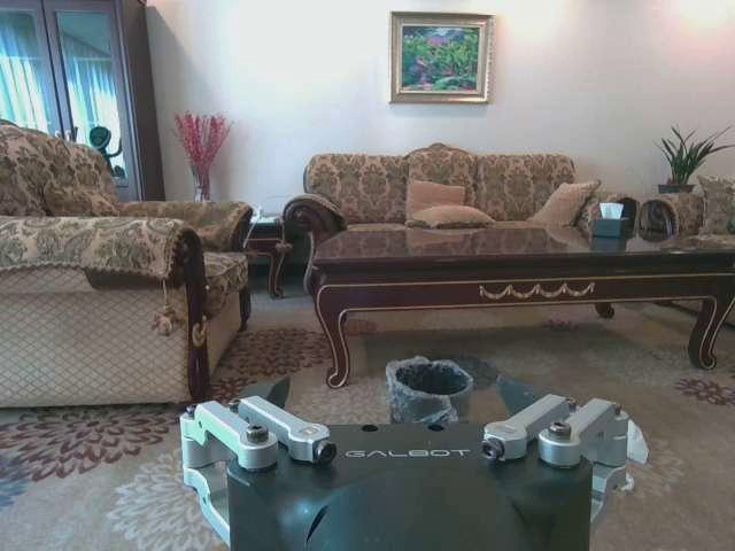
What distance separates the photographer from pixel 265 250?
2919 millimetres

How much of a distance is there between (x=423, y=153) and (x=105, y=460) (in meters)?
2.922

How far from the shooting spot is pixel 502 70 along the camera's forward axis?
11.805 feet

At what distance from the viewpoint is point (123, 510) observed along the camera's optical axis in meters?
1.110

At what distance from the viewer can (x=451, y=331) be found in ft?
7.827

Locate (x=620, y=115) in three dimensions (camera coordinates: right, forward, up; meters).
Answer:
(2.089, 3.736, 1.384)

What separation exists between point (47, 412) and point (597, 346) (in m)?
2.298

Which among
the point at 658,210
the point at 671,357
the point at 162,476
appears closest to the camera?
the point at 162,476

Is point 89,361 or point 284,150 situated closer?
point 89,361

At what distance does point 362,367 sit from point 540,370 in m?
0.752

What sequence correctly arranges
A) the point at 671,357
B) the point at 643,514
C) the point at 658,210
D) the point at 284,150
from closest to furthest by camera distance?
the point at 643,514 < the point at 671,357 < the point at 658,210 < the point at 284,150

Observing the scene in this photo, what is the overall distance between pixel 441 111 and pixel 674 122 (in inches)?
78.56

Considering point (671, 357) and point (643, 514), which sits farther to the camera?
point (671, 357)

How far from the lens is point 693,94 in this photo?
12.293ft

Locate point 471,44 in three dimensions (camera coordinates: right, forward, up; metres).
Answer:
(0.798, 3.527, 1.863)

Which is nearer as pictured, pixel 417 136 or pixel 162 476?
pixel 162 476

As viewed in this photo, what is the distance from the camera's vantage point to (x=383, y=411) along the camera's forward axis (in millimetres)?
1581

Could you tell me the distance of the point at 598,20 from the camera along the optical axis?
3.566 m

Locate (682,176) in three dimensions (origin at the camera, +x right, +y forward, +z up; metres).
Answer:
(2.526, 3.621, 0.851)

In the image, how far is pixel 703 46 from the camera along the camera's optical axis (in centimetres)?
367.2

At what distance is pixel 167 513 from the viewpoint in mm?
1097

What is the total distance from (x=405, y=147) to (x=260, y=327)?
201.8 centimetres

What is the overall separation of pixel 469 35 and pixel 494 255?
262.4cm
